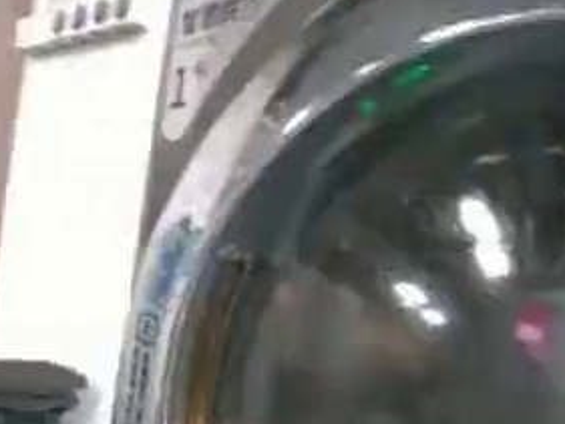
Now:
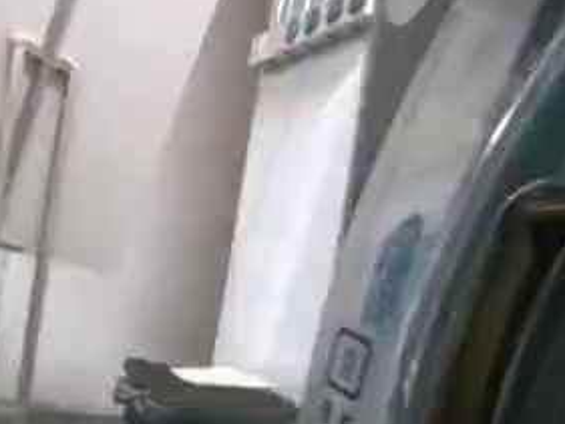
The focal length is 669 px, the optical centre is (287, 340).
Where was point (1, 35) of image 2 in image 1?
out of view
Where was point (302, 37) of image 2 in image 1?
[70, 30]
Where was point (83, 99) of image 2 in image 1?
out of view
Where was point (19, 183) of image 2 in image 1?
out of view
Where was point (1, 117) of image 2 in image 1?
out of view
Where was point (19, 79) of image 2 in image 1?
out of view
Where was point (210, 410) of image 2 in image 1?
out of view
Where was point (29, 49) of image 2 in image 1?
out of view
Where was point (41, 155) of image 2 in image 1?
out of view
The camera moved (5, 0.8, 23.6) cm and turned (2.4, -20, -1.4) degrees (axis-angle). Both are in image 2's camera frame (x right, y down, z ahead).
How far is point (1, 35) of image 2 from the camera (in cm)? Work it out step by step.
In image 1: out of view, so can't triangulate
Estimated depth ~ 121.3 cm
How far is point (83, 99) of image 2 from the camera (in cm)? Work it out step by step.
In image 1: out of view, so can't triangulate
Estimated depth ~ 136.7 cm
